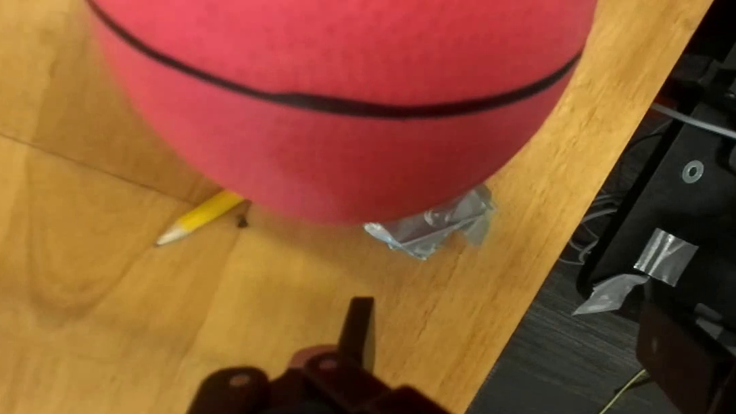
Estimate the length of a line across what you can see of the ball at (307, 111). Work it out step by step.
True span ≈ 9.0 cm
Edge pixels: (138, 111), (550, 111)
Apparent span = 550 - 138 = 412 px
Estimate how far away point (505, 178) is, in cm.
22.2
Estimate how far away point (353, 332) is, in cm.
13.3
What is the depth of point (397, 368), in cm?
24.7
